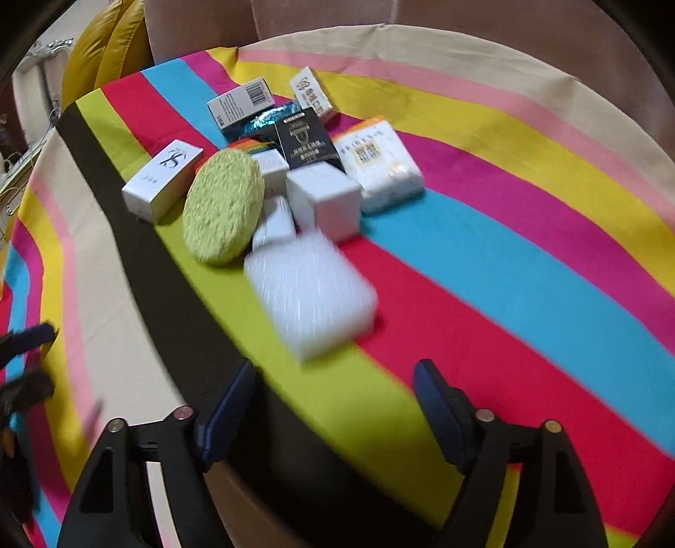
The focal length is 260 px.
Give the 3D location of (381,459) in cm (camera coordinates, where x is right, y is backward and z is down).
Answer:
(1.9, -9.7, 7.7)

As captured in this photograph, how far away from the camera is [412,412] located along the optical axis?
0.109 meters

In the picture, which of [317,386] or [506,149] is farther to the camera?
[506,149]

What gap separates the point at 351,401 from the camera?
0.114 metres

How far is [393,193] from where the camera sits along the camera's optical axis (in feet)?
0.586

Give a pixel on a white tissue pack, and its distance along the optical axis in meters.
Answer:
(379, 168), 0.172 meters

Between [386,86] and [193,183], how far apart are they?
0.184 m

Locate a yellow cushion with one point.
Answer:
(105, 55)

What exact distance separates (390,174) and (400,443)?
0.539 ft

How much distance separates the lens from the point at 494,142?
15.1cm

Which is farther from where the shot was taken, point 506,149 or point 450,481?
point 506,149

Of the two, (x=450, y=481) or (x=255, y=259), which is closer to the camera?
(x=450, y=481)

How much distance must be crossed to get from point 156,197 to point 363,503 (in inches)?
10.06

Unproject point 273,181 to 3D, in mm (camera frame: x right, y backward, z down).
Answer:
(-46, -172, -74)

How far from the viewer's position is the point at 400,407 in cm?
11.1

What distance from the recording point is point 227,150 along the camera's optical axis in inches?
6.00

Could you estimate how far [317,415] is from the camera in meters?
0.110

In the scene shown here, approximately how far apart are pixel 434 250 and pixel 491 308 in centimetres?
5.2

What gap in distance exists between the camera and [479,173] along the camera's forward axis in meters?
0.164

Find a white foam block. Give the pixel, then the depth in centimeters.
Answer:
(312, 291), 12.1 centimeters
